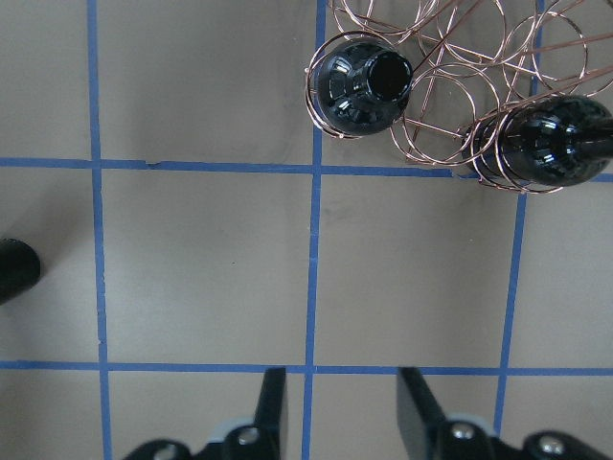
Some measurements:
claw tip to the bottle located at (362, 80) distance:
17 centimetres
